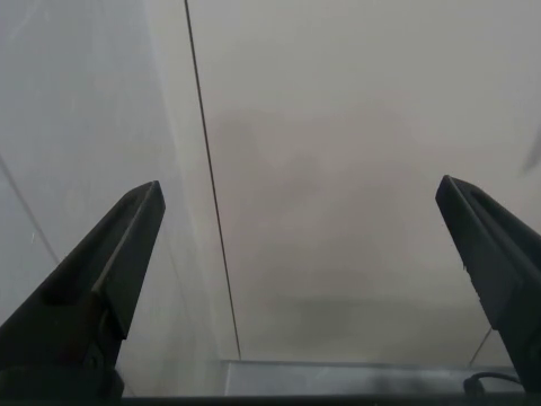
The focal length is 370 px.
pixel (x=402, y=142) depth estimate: 14.0 inches
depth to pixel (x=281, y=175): 15.3 inches
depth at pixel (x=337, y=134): 14.0 inches
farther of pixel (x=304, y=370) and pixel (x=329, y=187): pixel (x=304, y=370)
